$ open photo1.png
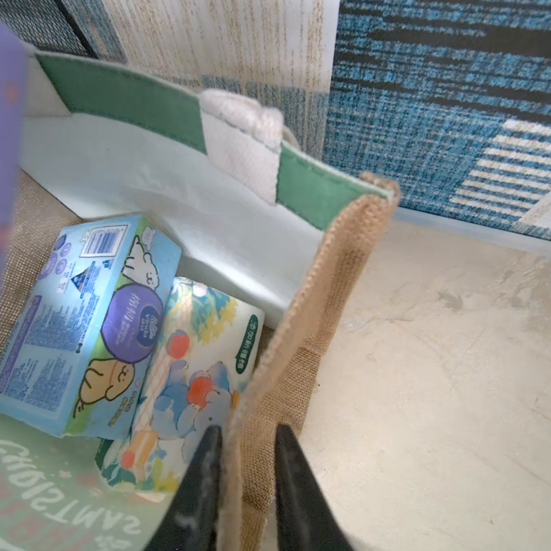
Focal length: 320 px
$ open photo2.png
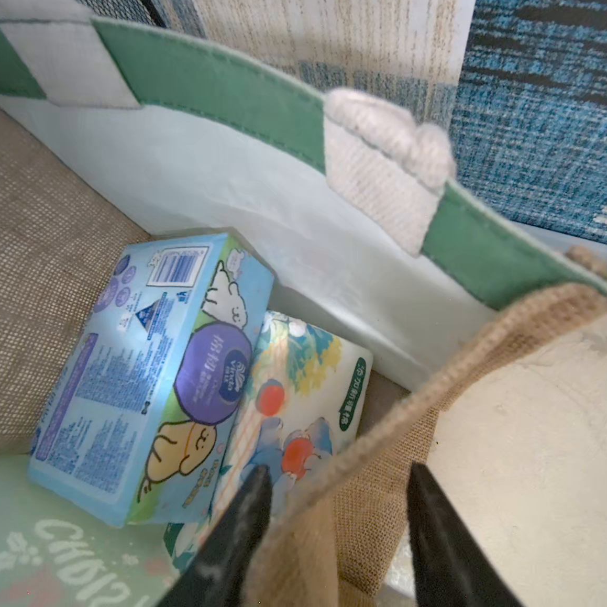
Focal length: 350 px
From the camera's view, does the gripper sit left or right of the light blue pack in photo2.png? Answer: Right.
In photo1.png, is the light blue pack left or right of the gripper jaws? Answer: Left.
